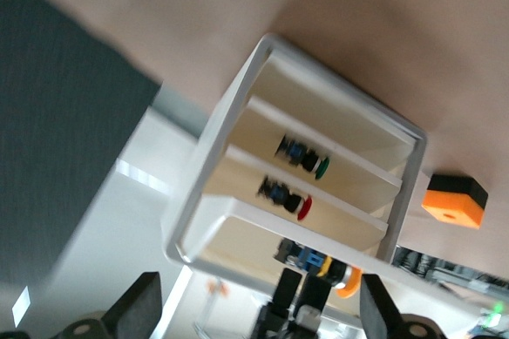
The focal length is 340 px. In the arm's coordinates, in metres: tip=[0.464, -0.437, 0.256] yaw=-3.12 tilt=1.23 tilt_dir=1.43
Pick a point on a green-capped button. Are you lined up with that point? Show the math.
Green-capped button: pixel (302, 155)
Spot straight below the gripper: above the image
Gap right in the image ≈ -0.030 m
Gap up in the image ≈ -0.294 m
Image right, in the arm's axes = (cos(yaw), sin(yaw)) = (cos(-3.12), sin(-3.12)) = (-1.000, -0.022)
Image up, in the arm's axes = (-sin(yaw), cos(yaw)) = (0.022, -1.000)
Move = gap right · image right + gap up · image up = -0.030 · (-1.000, -0.022) + (-0.294) · (0.022, -1.000) = (0.024, 0.295) m
Goal = tip + move = (0.464, -0.437) + (0.024, 0.295) = (0.488, -0.142) m
Length of the move = √(0.024² + 0.295²) = 0.296 m
Lined up (within 0.02 m)? 0.296 ≥ 0.02, so no
